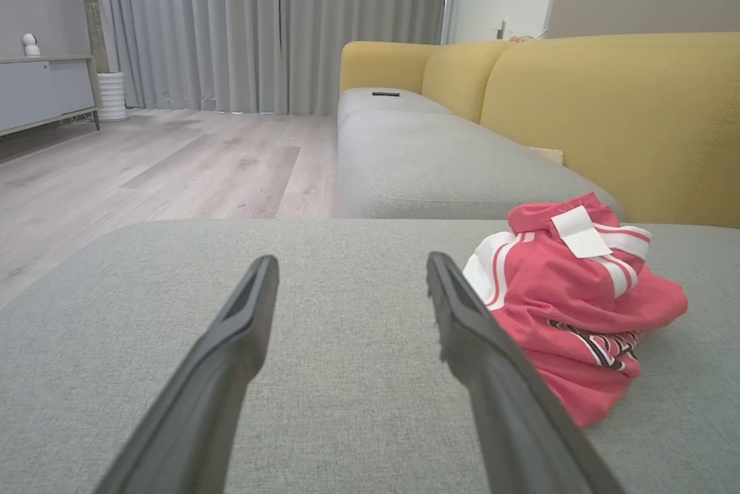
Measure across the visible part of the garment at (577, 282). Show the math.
Actual size: about 14.8 cm
Edges: (518, 206), (634, 356)
Size in the image = sqrt((634 - 518)^2 + (356 - 206)^2) = 190 px
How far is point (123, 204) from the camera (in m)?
1.50
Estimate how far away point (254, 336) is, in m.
0.08
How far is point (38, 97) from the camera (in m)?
2.12
